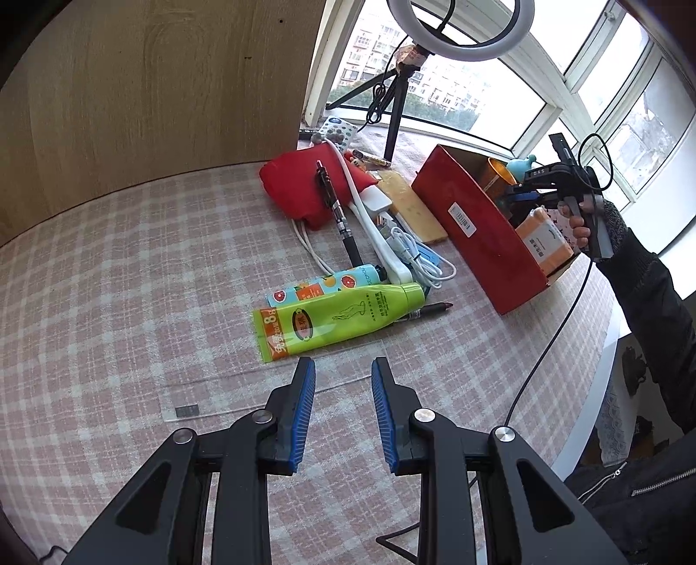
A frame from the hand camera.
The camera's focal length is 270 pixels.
> Which of the spot at pixel (x=429, y=287) and the green tube near (x=344, y=317) is at the front, depth-wise?
the green tube near (x=344, y=317)
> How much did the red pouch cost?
I can't tell from the photo what the red pouch cost.
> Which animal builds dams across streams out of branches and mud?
The beaver
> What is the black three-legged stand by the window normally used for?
It is normally used to hold something steady, such as a light, camera or phone.
> farther from camera: the red pouch near (x=305, y=183) than the tripod near (x=400, y=100)? Write 1 for yes and 0 for no.
0
> Can you tell how much farther the camera is from the spot at pixel (x=509, y=103) than from the spot at pixel (x=483, y=428)? Give it in centimeters.
33.7 centimeters
> Out of the red box near (x=483, y=230) and the fruit-print tube near (x=322, y=287), which is closer in?
the fruit-print tube
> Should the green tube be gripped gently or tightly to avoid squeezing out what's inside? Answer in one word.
Gently
